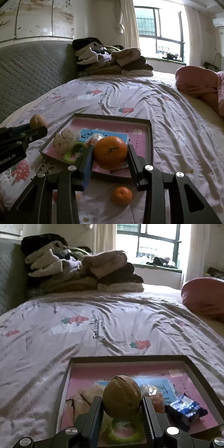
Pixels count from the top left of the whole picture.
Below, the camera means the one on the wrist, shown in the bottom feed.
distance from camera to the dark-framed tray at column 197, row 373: 13 inches.
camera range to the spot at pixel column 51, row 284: 47 inches.
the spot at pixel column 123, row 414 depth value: 4 inches.
